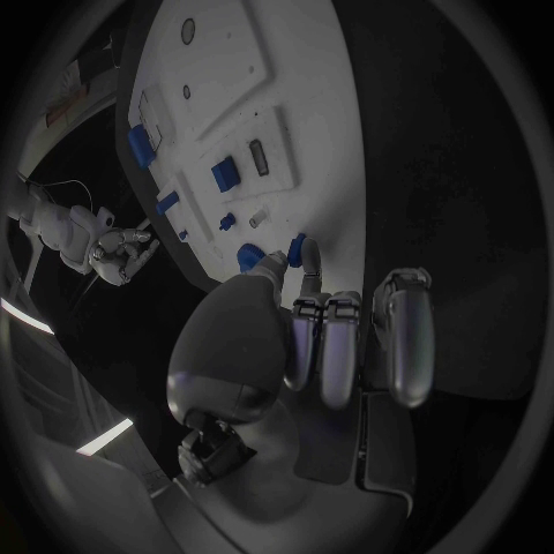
In this image, the depth of the spot at pixel (193,230) is roughly 25 centimetres.
The straight-line distance between the spot at pixel (221,148) and the spot at pixel (274,158) is 6 centimetres.
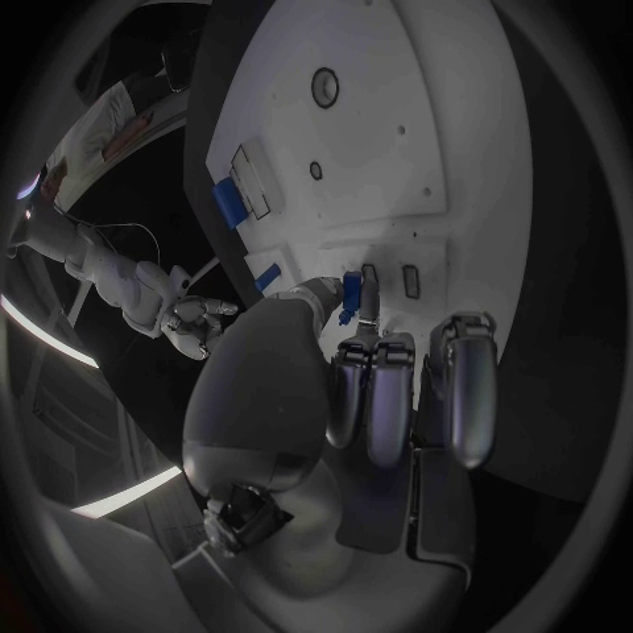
In this image, the depth of the spot at pixel (323,255) is roughly 17 centimetres.
The straight-line distance between the spot at pixel (289,118) and the spot at pixel (323,255) is 10 centimetres.
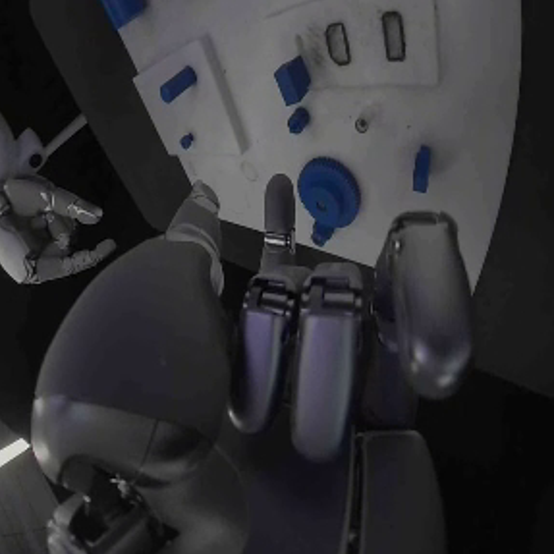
In this image, the depth of the spot at pixel (107,80) is roughly 31 centimetres.
The straight-line distance between the spot at pixel (246,238) and the spot at pixel (186,62) is 22 centimetres.
